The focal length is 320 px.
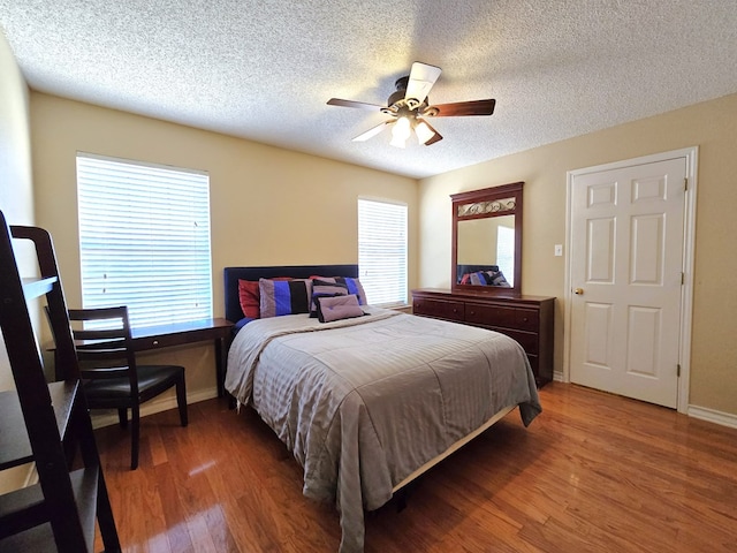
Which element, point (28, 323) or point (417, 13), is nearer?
point (28, 323)

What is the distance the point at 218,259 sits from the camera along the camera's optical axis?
119 inches

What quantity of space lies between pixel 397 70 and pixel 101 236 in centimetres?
255

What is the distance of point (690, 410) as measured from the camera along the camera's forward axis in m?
2.57

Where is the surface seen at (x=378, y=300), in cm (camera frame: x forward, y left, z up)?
(446, -14, -33)

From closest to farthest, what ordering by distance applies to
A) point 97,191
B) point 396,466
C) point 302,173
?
point 396,466, point 97,191, point 302,173

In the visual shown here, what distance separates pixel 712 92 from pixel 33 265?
15.9 feet

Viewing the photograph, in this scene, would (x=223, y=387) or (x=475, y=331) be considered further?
(x=223, y=387)

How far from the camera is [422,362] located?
176 centimetres

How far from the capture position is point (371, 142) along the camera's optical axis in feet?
10.6

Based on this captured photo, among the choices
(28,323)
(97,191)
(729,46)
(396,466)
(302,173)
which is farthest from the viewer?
(302,173)

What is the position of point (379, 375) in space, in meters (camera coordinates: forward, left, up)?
(1.58, -0.05, -0.49)

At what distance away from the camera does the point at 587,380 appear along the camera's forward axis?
3.13 m

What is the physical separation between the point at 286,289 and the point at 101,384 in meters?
1.48

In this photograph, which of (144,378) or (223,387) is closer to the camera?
(144,378)

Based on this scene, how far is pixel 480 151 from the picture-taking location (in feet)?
11.6

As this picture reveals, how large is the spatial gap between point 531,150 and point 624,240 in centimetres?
133

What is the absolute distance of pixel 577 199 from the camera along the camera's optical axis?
3.16 meters

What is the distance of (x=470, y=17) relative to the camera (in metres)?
1.58

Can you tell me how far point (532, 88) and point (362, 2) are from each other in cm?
140

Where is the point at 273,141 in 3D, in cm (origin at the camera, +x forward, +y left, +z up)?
(320, 96, 137)

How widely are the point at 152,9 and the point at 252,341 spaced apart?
1.97 m

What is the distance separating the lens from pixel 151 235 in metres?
2.70
